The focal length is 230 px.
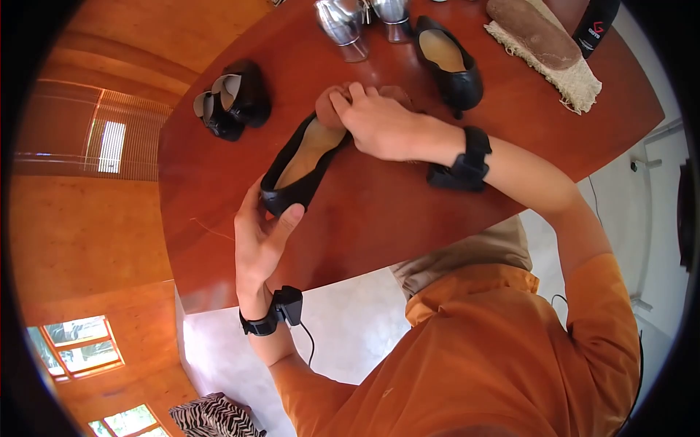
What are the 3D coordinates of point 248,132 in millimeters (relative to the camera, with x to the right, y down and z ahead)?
(-217, -176, 413)

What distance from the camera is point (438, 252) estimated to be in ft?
1.572

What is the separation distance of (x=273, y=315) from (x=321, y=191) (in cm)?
21.0

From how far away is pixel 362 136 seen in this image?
0.229 meters

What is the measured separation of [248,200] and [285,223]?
50mm

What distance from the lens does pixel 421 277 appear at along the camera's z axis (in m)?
0.476

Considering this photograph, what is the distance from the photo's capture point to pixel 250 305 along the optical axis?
9.25 inches

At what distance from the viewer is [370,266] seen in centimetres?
34.3

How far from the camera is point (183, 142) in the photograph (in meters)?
0.446

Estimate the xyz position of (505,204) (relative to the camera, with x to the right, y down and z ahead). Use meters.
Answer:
(0.206, -0.016, 0.251)

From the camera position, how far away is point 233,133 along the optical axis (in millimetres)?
414

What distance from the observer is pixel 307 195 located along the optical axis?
9.38 inches

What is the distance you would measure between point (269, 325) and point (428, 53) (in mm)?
461

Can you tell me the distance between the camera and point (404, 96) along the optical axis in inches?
11.15

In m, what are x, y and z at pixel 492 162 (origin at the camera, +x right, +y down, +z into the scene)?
(0.133, -0.051, 0.180)

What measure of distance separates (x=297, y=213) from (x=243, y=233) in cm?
6.3

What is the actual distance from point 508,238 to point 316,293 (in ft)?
3.387
